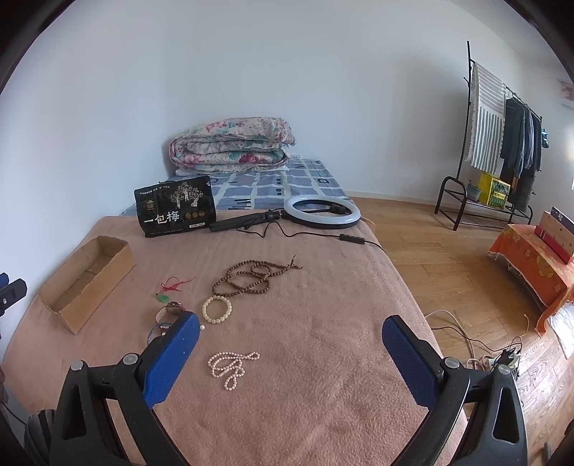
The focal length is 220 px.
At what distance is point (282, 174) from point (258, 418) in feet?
3.758

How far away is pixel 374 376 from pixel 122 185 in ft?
3.664

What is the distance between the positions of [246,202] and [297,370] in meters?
0.661

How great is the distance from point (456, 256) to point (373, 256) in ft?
3.394

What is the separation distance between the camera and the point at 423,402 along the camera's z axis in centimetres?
5.7

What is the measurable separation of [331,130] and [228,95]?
0.837 meters

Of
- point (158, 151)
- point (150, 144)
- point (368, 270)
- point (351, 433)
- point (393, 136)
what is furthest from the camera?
point (393, 136)

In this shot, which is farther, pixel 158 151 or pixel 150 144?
pixel 158 151

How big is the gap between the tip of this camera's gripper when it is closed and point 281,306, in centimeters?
25.9

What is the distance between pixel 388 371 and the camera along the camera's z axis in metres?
0.264

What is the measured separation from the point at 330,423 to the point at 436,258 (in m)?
1.206

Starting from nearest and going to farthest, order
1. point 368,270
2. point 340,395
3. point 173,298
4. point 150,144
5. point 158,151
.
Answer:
point 340,395 → point 173,298 → point 368,270 → point 150,144 → point 158,151

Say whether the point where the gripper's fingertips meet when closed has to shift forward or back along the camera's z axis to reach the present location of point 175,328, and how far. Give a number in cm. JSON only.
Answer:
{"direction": "back", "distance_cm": 4.1}

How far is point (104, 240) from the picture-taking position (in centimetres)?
44.6

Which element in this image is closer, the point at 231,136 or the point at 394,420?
the point at 394,420

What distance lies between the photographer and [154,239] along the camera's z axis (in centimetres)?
55.5

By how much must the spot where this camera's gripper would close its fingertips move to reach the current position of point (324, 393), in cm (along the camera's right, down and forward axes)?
(4.6, 15.6, 11.6)

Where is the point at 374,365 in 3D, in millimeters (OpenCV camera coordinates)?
(127, 173, 278)

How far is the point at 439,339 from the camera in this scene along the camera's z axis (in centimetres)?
64.4

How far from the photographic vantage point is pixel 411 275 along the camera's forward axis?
0.973m

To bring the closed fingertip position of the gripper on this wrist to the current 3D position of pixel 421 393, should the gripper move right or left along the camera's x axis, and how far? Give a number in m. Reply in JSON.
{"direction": "right", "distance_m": 0.050}

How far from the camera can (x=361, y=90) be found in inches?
52.31

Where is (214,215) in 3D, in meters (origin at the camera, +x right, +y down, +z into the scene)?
(-0.214, -0.097, 0.606)

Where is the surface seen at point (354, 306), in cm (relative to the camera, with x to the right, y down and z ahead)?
(11.9, 10.6, 38.2)

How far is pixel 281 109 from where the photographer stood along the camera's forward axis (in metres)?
1.416

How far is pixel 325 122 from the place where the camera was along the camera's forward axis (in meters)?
1.482

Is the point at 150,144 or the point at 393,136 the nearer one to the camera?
the point at 150,144
